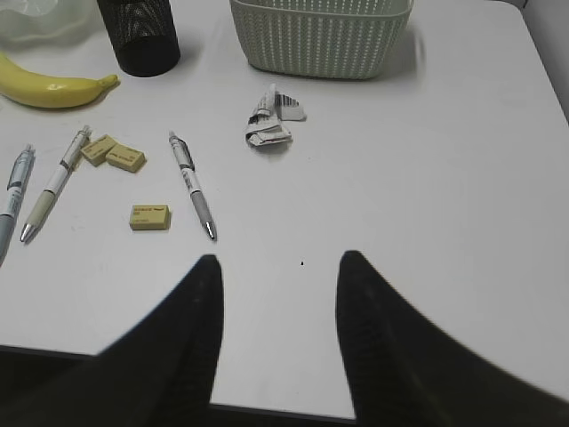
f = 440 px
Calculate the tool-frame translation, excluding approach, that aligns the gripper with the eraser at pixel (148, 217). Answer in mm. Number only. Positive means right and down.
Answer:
(-111, 99)
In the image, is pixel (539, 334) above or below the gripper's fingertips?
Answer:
below
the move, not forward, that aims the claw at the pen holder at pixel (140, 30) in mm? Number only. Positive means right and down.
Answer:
(-142, -41)
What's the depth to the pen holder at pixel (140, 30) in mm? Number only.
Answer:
466
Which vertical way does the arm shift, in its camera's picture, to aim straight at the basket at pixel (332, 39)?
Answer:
up
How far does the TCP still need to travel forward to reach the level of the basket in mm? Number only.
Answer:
385
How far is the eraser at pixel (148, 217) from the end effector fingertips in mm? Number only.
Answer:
281
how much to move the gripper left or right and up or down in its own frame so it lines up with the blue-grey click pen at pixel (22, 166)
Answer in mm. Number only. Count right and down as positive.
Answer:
(-243, 75)
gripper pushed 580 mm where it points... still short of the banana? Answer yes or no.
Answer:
no
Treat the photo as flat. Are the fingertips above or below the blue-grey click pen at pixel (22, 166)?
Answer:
below
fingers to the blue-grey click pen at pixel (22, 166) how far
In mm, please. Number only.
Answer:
396
